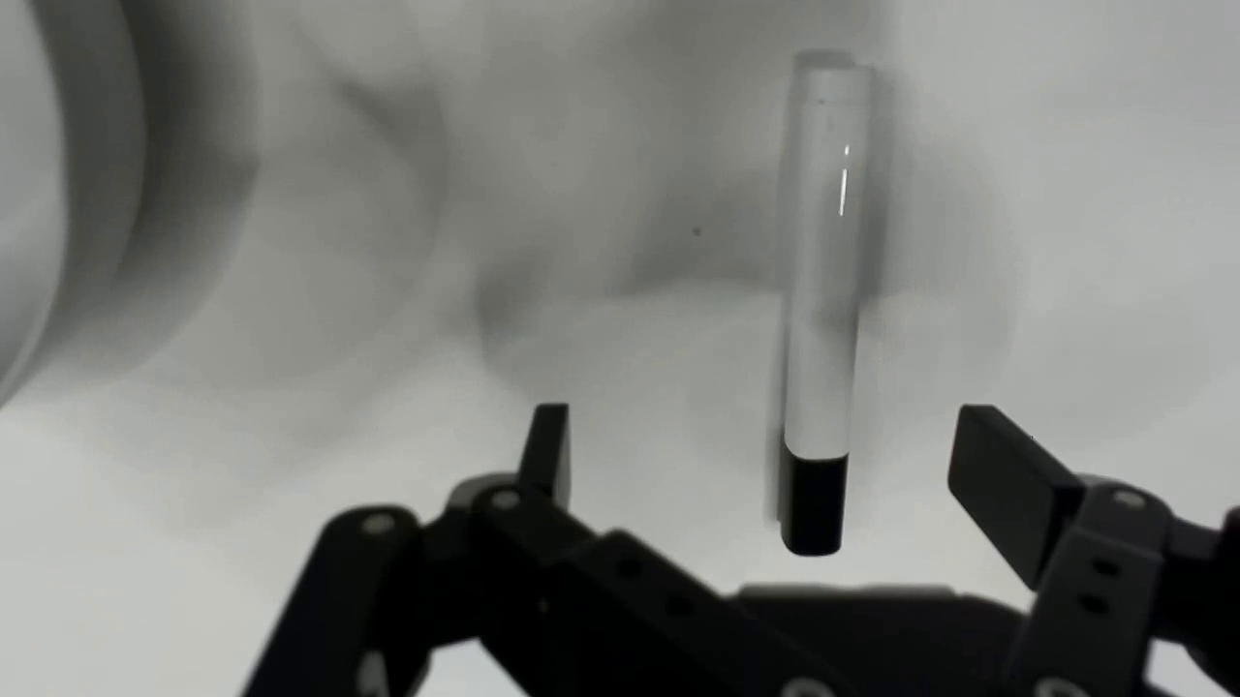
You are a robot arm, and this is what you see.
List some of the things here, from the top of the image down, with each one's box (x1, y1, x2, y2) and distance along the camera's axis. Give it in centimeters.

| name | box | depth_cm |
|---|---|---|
| white round container | [0, 0, 145, 403] | 12.4 |
| white marker | [778, 51, 872, 555] | 18.3 |

